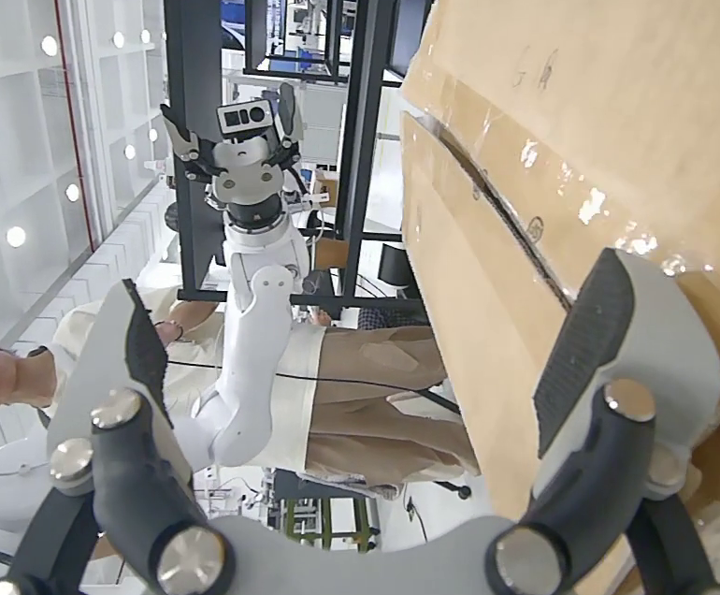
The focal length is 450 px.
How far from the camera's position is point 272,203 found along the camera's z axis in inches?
19.77

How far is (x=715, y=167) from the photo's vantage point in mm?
79

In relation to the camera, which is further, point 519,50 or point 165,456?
point 519,50

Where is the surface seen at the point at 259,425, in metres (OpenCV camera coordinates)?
(-0.133, 0.169, 0.622)

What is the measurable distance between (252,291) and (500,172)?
1.440 feet

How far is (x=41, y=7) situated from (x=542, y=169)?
6167mm

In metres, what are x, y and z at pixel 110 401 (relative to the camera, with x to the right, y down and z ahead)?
(-0.043, 0.018, 0.081)

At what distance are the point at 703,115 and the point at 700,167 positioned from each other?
11 millimetres

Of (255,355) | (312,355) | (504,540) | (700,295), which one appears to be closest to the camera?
(504,540)

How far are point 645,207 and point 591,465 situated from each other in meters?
0.061

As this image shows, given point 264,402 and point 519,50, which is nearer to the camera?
point 519,50

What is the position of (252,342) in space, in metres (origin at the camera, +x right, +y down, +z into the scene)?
(-0.137, 0.062, 0.583)

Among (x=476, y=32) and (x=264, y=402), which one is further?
(x=264, y=402)

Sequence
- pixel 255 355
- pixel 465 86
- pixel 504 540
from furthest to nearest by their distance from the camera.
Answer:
1. pixel 255 355
2. pixel 465 86
3. pixel 504 540

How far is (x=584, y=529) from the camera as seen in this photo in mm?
64

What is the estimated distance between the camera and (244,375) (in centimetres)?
59.7

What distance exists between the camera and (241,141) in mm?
464

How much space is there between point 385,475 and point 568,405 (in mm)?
975

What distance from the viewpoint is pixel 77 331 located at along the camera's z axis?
3.381 feet

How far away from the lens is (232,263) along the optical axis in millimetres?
555

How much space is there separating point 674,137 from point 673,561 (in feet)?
0.256

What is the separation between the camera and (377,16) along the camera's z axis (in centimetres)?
69.7

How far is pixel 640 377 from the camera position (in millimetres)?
75
